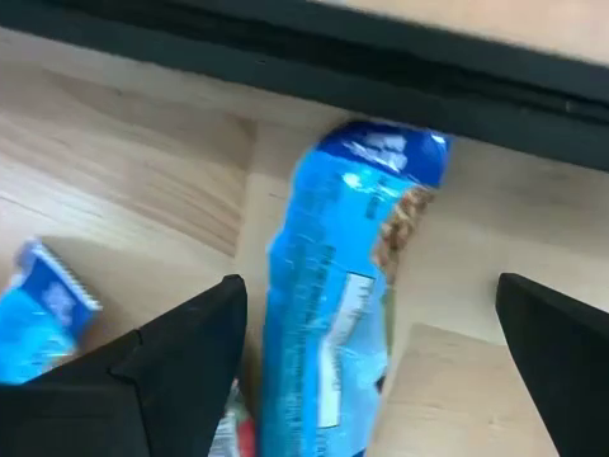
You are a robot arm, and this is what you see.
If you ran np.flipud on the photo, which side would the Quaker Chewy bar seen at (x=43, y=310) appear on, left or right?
left
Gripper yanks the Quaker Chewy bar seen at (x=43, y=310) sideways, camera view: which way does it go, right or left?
right
